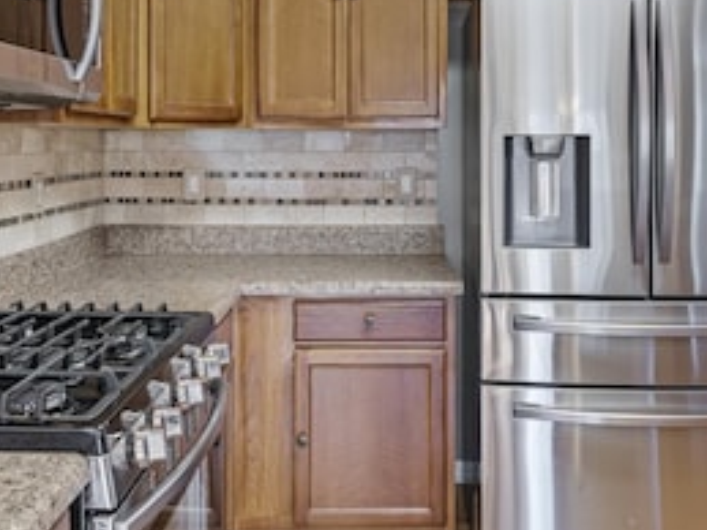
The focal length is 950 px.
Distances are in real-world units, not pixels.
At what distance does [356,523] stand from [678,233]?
132 cm

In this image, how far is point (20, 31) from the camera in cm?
168

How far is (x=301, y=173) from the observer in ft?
11.6

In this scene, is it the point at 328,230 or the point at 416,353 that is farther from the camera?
the point at 328,230

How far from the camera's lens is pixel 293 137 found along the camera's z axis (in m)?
3.50

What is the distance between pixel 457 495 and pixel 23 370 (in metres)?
2.19

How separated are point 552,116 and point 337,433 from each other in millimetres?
1182

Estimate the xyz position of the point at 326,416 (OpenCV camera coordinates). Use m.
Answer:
(-0.08, 0.46, 3.02)

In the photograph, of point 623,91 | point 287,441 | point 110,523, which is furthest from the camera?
point 287,441

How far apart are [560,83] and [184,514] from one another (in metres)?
1.53

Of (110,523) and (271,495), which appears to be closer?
(110,523)

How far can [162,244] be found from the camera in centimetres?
353

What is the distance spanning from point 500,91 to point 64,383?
156 centimetres

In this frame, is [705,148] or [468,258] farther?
[468,258]

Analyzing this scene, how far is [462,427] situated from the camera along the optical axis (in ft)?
12.1

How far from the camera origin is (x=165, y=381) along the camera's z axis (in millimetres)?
1793

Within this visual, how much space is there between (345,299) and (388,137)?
2.61 ft

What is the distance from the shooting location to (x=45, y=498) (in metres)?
1.18

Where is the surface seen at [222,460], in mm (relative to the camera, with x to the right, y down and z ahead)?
(-304, 445, 2285)

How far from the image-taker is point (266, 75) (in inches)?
125

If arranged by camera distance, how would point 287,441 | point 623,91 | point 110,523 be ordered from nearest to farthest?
point 110,523
point 623,91
point 287,441

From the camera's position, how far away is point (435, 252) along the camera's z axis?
355 cm

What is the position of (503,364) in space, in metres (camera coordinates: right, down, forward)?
(0.42, 0.27, 2.71)
